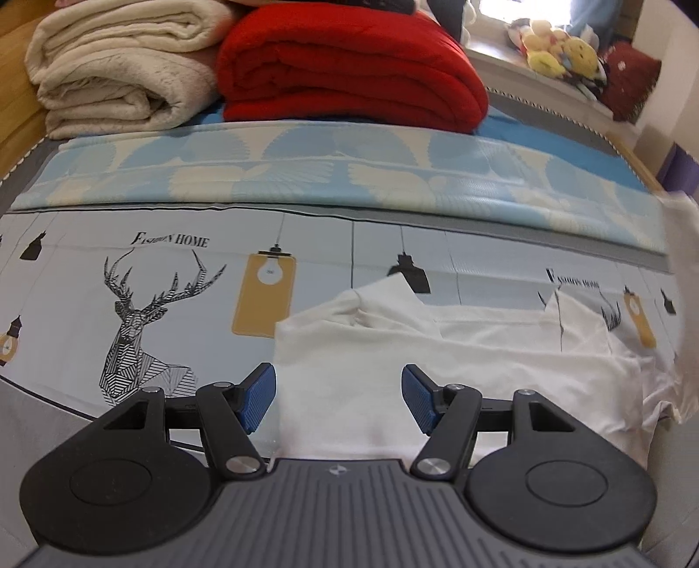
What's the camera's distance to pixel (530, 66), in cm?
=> ~83.8 cm
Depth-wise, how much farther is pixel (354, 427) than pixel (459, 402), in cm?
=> ~19.7 cm
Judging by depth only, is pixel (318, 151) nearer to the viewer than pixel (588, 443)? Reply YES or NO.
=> NO
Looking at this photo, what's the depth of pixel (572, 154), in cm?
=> ~71.5 cm
